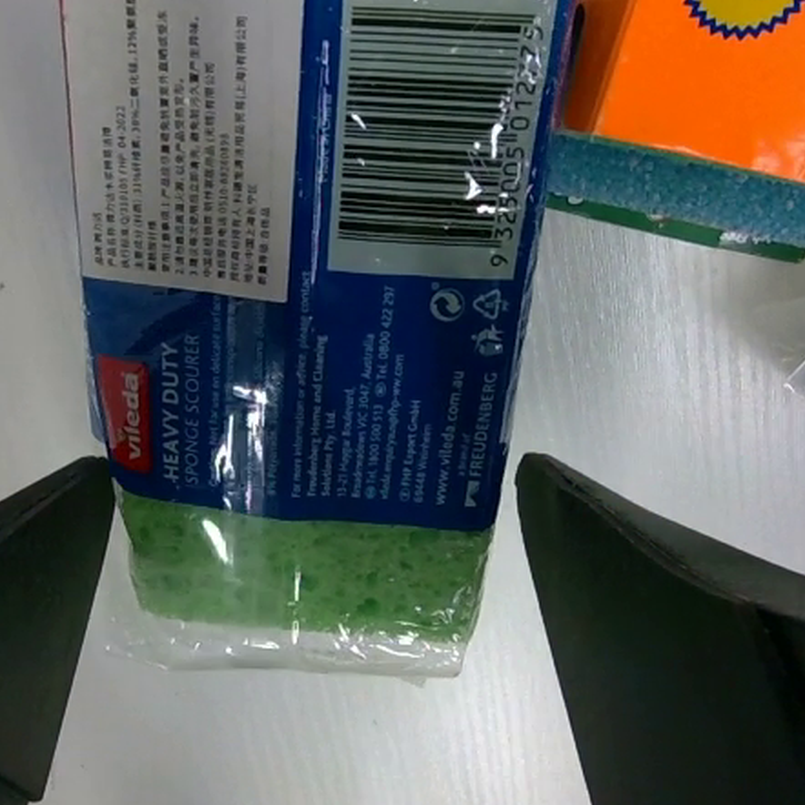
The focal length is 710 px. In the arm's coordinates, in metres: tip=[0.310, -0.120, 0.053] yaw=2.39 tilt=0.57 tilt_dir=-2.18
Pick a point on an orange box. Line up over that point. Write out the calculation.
Orange box: pixel (725, 53)
Where the gripper would land: (312, 475)
Offset right in the picture ~ 0.063 m
Offset up in the picture ~ 0.077 m
Picture right, in the arm's axes = (cos(yaw), sin(yaw)) = (cos(2.39), sin(2.39)) = (-0.731, 0.683)
Picture up, in the arm's axes = (-sin(yaw), cos(yaw)) = (-0.683, -0.731)
Move = offset right * picture right + offset up * picture up = 0.063 * (-0.731, 0.683) + 0.077 * (-0.683, -0.731) = (-0.099, -0.013) m
New position = tip + move = (0.310, -0.120) + (-0.099, -0.013) = (0.211, -0.133) m
Length of the move = sqrt((-0.099)**2 + (-0.013)**2) = 0.100 m
Lined up before the move (within 0.02 m)? 0.100 >= 0.02, so no
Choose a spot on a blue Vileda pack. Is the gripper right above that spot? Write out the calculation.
Blue Vileda pack: pixel (312, 126)
Where the gripper would land: (312, 475)
Offset right in the picture ~ 0.003 m
Offset up in the picture ~ 0.067 m
Picture right, in the arm's axes = (cos(yaw), sin(yaw)) = (cos(2.39), sin(2.39)) = (-0.731, 0.683)
Picture up, in the arm's axes = (-sin(yaw), cos(yaw)) = (-0.683, -0.731)
Move = offset right * picture right + offset up * picture up = 0.003 * (-0.731, 0.683) + 0.067 * (-0.683, -0.731) = (-0.048, -0.047) m
New position = tip + move = (0.310, -0.120) + (-0.048, -0.047) = (0.262, -0.167) m
Length of the move = sqrt((-0.048)**2 + (-0.047)**2) = 0.067 m
Lined up (within 0.02 m)? 0.067 >= 0.02, so no
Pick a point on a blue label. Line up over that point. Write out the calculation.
Blue label: pixel (348, 401)
Where the gripper would land: (312, 475)
Offset right in the picture ~ 0.008 m
Offset up in the picture ~ 0.025 m
Picture right, in the arm's axes = (cos(yaw), sin(yaw)) = (cos(2.39), sin(2.39)) = (-0.731, 0.683)
Picture up, in the arm's axes = (-sin(yaw), cos(yaw)) = (-0.683, -0.731)
Move = offset right * picture right + offset up * picture up = 0.008 * (-0.731, 0.683) + 0.025 * (-0.683, -0.731) = (-0.023, -0.013) m
New position = tip + move = (0.310, -0.120) + (-0.023, -0.013) = (0.287, -0.133) m
Length of the move = sqrt((-0.023)**2 + (-0.013)**2) = 0.026 m
Lined up before the move (within 0.02 m)? 0.026 >= 0.02, so no
